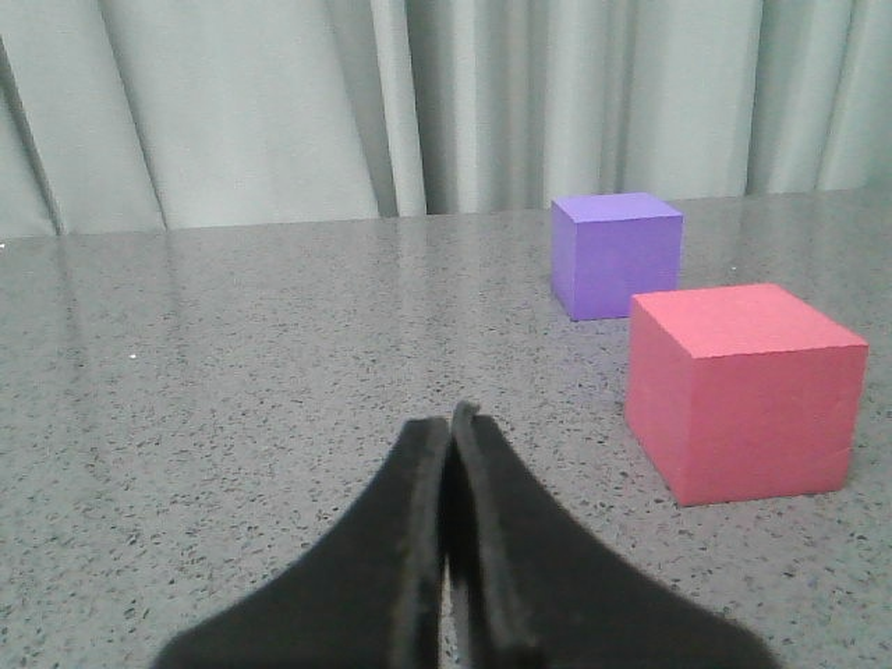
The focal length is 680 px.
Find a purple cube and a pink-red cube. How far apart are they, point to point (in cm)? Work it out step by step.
Purple cube: at (615, 243), depth ≈ 38.1 cm
Pink-red cube: at (744, 377), depth ≈ 22.4 cm
Gap in the image plane ≈ 5.8 cm
Depth gap = 38.1 − 22.4 = 15.7 cm
Distance = √(gap in the image plane² + depth gap²) = √(5.8² + 15.7²) = 16.7 cm
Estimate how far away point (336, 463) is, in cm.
27.6
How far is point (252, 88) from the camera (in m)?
0.601
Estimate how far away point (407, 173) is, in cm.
63.8
